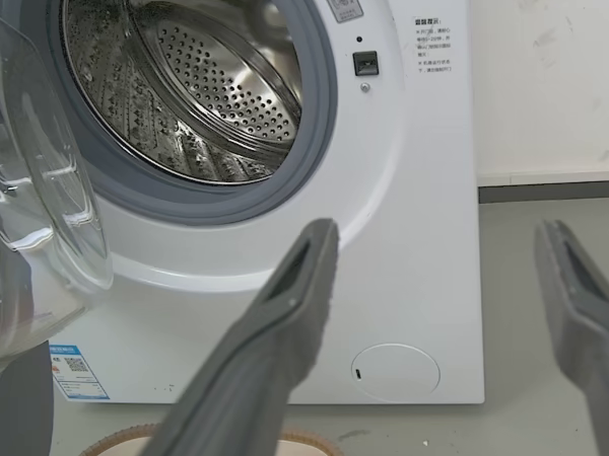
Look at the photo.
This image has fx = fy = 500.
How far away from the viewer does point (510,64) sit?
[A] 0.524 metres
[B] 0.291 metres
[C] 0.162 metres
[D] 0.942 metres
[D]
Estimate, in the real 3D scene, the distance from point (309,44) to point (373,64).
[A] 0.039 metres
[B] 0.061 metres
[B]
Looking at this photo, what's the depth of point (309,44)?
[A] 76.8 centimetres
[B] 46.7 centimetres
[B]
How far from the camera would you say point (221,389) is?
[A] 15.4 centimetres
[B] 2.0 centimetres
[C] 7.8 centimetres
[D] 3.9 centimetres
[C]
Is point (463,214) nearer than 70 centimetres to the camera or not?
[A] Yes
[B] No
[A]
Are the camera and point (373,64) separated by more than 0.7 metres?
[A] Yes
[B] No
[B]
